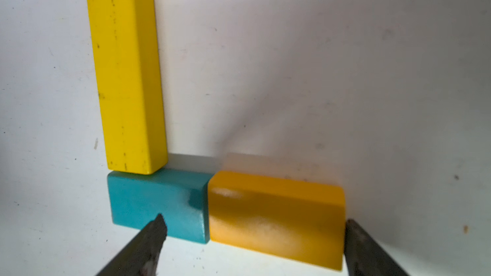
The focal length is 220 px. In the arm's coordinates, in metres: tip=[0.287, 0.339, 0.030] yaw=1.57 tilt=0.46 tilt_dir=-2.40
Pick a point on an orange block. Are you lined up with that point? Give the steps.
Orange block: pixel (275, 211)
Spot straight below the gripper: (251, 225)
Offset right in the image ≈ 0.010 m
Offset up in the image ≈ 0.009 m
Image right, in the arm's axes = (cos(yaw), sin(yaw)) = (cos(1.57), sin(1.57)) = (0.001, 1.000)
Image up, in the arm's axes = (-sin(yaw), cos(yaw)) = (-1.000, 0.001)
Move = offset right * image right + offset up * image up = 0.010 * (0.001, 1.000) + 0.009 * (-1.000, 0.001) = (-0.009, 0.010) m
Target = tip + move = (0.287, 0.339) + (-0.009, 0.010) = (0.278, 0.349) m
Distance to move = sqrt((-0.009)^2 + 0.010^2) = 0.013 m
Lined up (within 0.02 m)? 0.013 < 0.02, so yes
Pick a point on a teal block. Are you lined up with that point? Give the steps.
Teal block: pixel (154, 201)
Spot straight below the gripper: (251, 225)
Offset right in the image ≈ -0.052 m
Offset up in the image ≈ 0.002 m
Image right, in the arm's axes = (cos(yaw), sin(yaw)) = (cos(1.57), sin(1.57)) = (0.001, 1.000)
Image up, in the arm's axes = (-sin(yaw), cos(yaw)) = (-1.000, 0.001)
Move = offset right * image right + offset up * image up = -0.052 * (0.001, 1.000) + 0.002 * (-1.000, 0.001) = (-0.002, -0.052) m
Target = tip + move = (0.287, 0.339) + (-0.002, -0.052) = (0.285, 0.287) m
Distance to move = sqrt((-0.002)^2 + (-0.052)^2) = 0.052 m
Lined up (within 0.02 m)? 0.052 >= 0.02, so no
